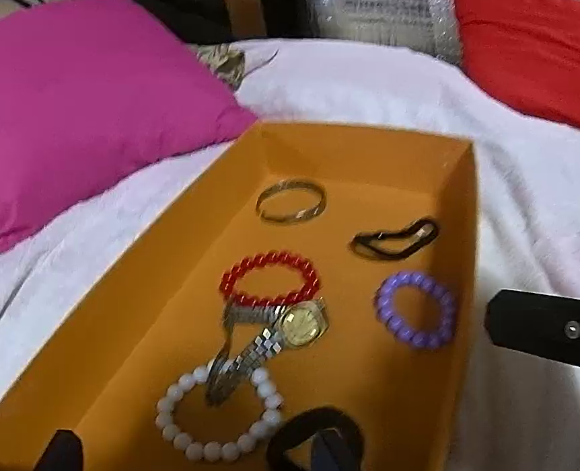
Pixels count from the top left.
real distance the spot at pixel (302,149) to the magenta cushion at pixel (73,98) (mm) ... 276
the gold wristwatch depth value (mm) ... 233
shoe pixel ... no shoe in view
